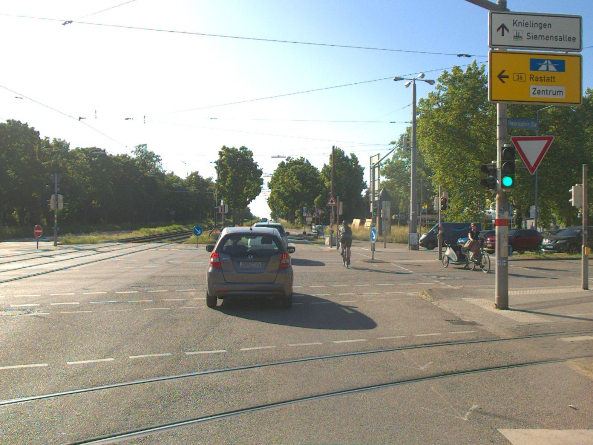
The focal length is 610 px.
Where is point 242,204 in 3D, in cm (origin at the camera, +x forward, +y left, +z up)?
(7518, 660, 210)

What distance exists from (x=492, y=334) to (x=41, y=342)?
663cm

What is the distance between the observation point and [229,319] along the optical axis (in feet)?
35.0

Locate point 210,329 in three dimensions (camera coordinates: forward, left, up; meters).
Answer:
(9.57, 1.35, -1.59)

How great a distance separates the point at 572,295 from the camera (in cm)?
1506

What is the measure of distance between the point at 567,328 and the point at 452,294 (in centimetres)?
464

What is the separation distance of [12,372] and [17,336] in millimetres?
2271

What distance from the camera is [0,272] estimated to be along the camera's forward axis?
20600 mm

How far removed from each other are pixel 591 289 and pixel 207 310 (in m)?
10.8

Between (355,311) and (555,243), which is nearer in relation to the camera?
(355,311)

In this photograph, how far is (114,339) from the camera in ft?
28.2

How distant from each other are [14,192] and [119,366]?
6606 cm

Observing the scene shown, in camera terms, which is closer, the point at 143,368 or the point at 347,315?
the point at 143,368

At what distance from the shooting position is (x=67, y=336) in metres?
8.91

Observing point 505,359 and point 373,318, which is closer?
point 505,359

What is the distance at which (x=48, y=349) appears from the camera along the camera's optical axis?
7948 mm

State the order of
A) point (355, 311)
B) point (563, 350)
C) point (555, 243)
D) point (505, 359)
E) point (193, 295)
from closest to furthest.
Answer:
point (505, 359)
point (563, 350)
point (355, 311)
point (193, 295)
point (555, 243)

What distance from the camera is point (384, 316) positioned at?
11218 millimetres

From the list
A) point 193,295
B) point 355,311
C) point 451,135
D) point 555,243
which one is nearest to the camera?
point 355,311

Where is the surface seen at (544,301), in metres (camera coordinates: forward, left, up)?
(13.81, -5.66, -1.71)

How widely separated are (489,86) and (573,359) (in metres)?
6.01

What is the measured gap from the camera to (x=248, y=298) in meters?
10.8

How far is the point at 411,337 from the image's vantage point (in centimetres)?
901
